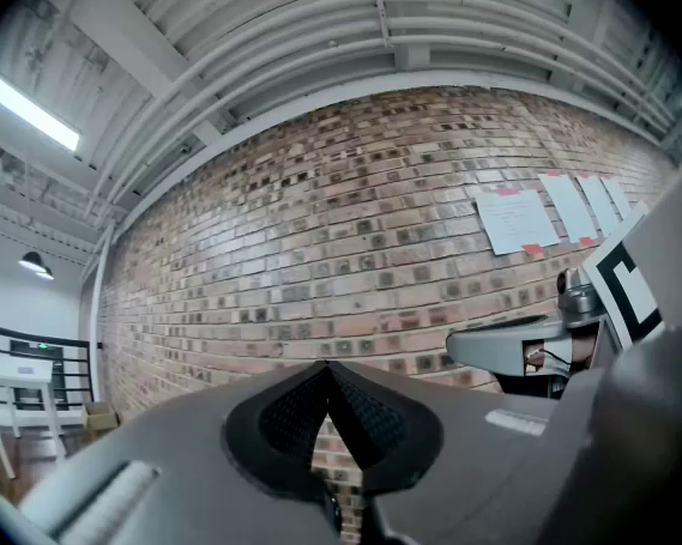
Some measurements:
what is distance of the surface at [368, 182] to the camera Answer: approx. 68.4 centimeters
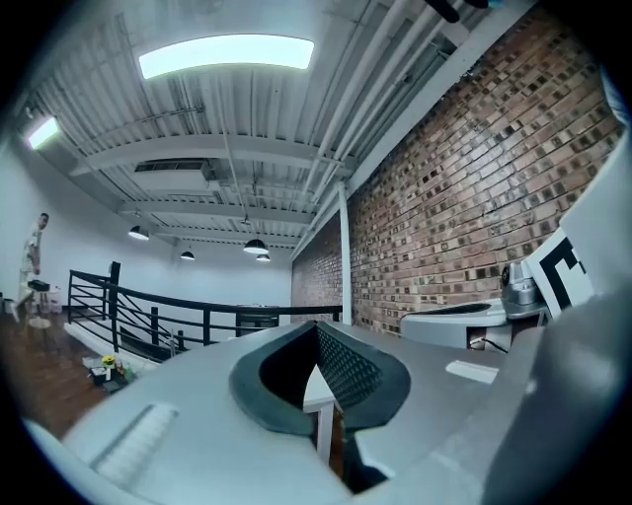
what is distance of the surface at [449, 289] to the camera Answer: approx. 66.8 centimeters
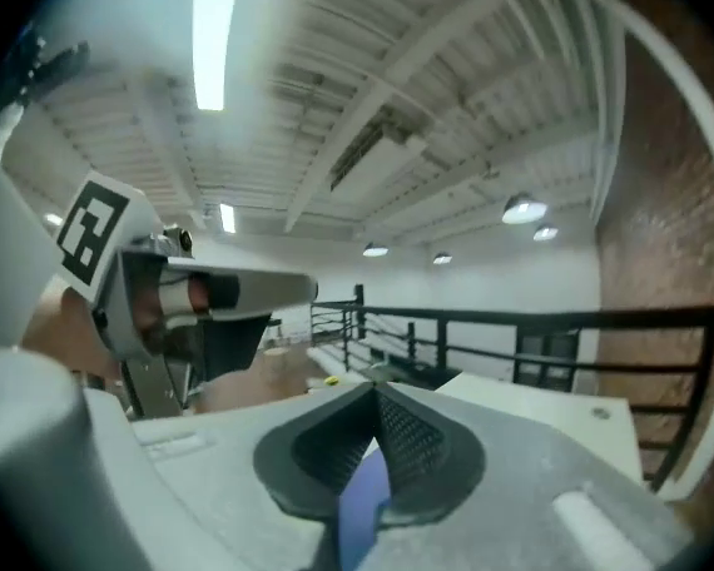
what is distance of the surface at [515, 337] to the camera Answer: approx. 447.6 centimeters
